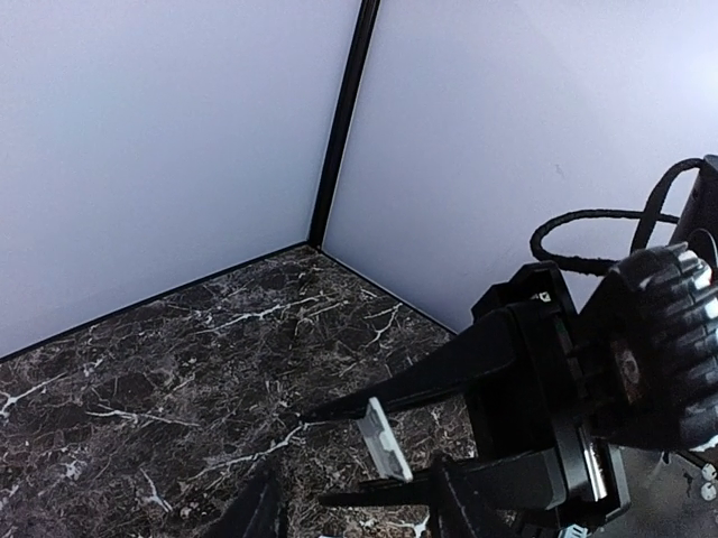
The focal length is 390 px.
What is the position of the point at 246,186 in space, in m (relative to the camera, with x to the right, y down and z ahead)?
(-0.217, -0.176, 0.776)

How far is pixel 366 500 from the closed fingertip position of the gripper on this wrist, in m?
0.033

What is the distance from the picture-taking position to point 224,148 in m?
0.684

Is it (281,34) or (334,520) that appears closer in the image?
(334,520)

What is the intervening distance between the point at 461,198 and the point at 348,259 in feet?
1.215

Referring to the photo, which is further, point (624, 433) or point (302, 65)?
point (302, 65)

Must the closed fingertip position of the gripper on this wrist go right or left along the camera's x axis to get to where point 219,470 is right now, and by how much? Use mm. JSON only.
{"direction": "left", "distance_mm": 170}

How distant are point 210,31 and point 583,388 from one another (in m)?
0.676

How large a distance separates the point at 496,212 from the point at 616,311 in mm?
735

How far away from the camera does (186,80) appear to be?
1.782 feet

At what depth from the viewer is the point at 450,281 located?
862 mm

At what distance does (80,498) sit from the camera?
32.8 cm

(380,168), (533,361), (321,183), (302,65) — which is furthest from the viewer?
(321,183)

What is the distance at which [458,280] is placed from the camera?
84.8 cm

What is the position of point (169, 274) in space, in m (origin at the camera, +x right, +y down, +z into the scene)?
(-0.357, 0.007, 0.710)

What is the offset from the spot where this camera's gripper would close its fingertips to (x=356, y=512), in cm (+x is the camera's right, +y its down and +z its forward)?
(0.6, 25.3, 32.9)

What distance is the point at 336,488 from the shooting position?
1.470 feet

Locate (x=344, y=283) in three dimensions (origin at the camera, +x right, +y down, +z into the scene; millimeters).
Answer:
(-11, 28, 871)

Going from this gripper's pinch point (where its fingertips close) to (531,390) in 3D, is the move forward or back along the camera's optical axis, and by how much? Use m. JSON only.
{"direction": "forward", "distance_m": 0.027}

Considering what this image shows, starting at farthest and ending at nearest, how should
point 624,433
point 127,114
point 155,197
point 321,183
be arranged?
point 321,183
point 155,197
point 127,114
point 624,433

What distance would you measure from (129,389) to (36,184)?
33.4 cm

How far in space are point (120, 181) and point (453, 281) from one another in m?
0.706

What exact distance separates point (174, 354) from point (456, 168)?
64.8 centimetres

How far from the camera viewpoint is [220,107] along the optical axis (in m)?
0.626

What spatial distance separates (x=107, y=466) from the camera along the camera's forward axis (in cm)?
37.7

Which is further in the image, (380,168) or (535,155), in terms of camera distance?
(380,168)

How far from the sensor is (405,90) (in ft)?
2.565
